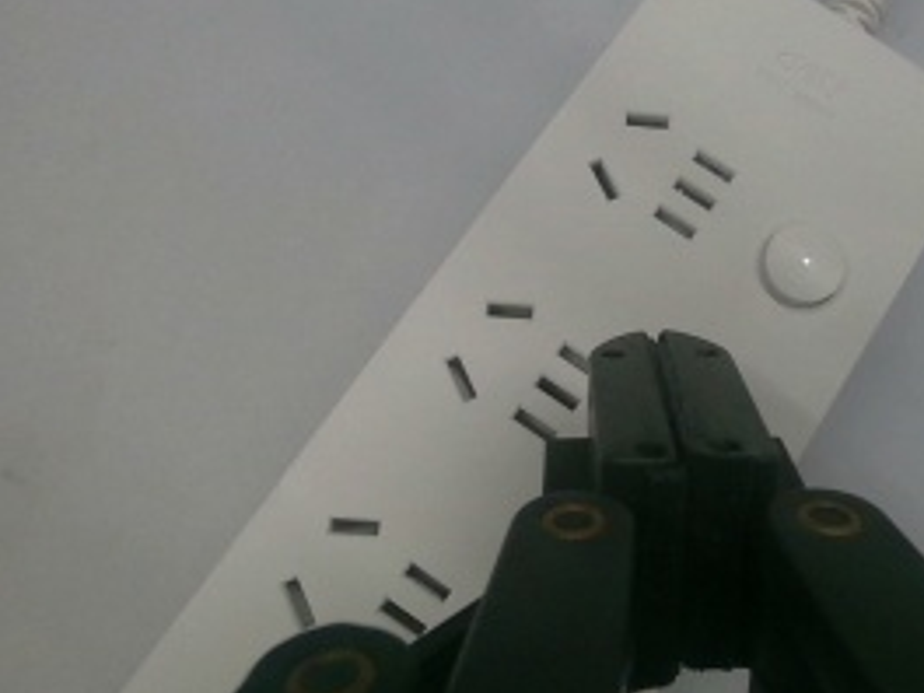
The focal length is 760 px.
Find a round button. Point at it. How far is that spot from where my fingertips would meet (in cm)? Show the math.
Where the fingertips would meet: at (629, 390), depth ~ 11.2 cm
Round button: at (803, 264), depth ~ 12.9 cm
Forward = object depth - fingertip depth = 12.9 - 11.2 = 1.7 cm
Right of the fingertips ~ 3.1 cm
Down from the fingertips ~ -2.0 cm
Straight-line distance = sqrt(forward**2 + right**2 + down**2) = sqrt(1.7**2 + 3.1**2 + (-2.0)**2) = 4.1 cm
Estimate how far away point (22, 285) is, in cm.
15.3
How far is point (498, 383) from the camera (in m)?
0.124
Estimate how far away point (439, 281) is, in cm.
12.7
